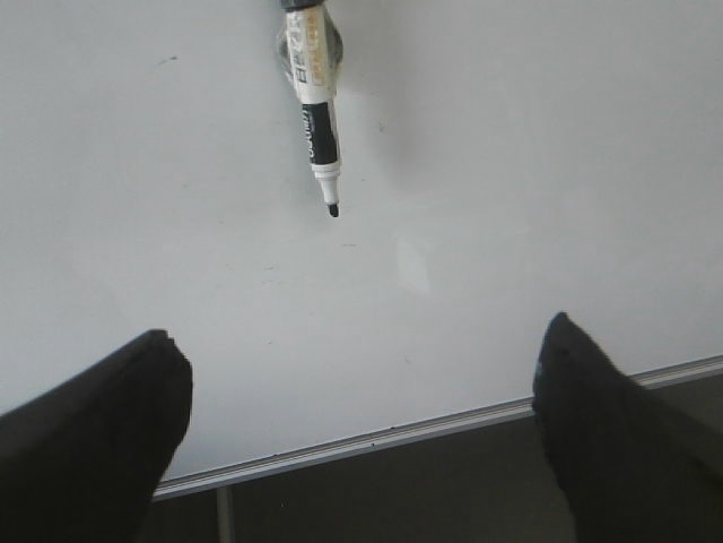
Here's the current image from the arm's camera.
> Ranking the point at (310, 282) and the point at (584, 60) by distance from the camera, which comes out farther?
point at (310, 282)
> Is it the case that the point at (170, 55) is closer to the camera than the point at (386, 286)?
Yes.
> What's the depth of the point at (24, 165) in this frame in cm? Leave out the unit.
27.5
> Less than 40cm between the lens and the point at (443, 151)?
Yes.
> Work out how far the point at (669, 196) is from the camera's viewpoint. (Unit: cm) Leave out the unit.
31.7
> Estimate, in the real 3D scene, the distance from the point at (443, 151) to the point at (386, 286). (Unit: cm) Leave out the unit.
8.9
